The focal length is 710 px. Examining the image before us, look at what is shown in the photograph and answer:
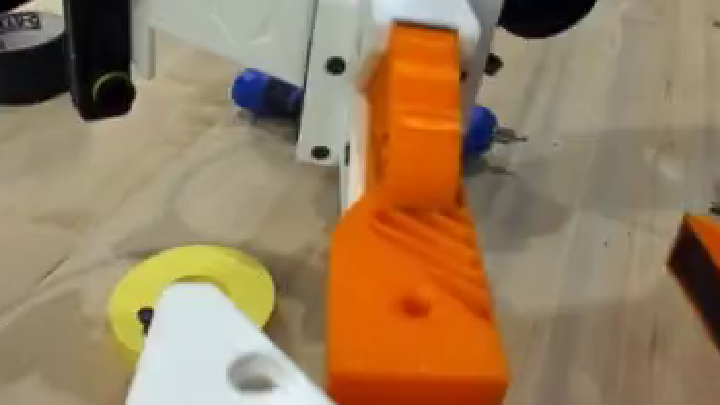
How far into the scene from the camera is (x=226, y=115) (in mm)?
579

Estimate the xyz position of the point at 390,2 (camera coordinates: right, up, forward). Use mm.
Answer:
(9, 60, 214)

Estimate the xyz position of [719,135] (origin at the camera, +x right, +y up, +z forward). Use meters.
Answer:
(0.286, 0.053, 0.571)

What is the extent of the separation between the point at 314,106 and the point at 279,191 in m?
0.22

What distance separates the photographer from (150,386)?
0.409 feet

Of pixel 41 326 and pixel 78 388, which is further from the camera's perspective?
pixel 41 326

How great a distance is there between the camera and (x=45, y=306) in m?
0.40

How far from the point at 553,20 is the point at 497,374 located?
0.844 ft

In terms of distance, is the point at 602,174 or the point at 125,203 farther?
the point at 602,174

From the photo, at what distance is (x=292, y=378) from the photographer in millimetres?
131

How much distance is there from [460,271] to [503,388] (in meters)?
0.03

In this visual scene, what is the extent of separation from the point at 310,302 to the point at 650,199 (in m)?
0.26

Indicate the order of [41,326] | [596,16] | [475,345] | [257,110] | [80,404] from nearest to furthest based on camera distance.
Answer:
[475,345] < [80,404] < [41,326] < [257,110] < [596,16]

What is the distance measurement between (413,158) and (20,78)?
0.49 m

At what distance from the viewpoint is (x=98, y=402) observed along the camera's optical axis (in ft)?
1.14

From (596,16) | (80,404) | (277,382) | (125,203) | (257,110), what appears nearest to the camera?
(277,382)

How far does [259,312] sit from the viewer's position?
1.234 feet

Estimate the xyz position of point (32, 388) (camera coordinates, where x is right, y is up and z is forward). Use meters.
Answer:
(-0.165, -0.093, 0.353)

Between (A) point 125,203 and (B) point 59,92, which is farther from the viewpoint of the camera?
(B) point 59,92

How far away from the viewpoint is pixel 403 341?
15.0 centimetres

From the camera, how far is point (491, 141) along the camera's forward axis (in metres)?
0.52

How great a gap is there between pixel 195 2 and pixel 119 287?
0.17 meters

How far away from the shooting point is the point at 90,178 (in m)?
0.50
